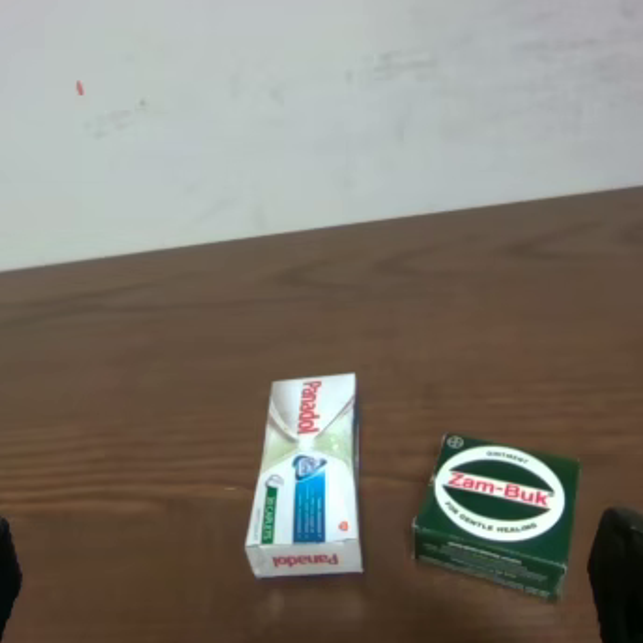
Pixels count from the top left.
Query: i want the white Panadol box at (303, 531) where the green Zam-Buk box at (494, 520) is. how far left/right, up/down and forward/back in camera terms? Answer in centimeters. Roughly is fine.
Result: Right by 8 centimeters, up by 1 centimeter and back by 1 centimeter
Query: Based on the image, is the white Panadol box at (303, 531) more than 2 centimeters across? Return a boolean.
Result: True
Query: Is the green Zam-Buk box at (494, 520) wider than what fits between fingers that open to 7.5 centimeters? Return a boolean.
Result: False
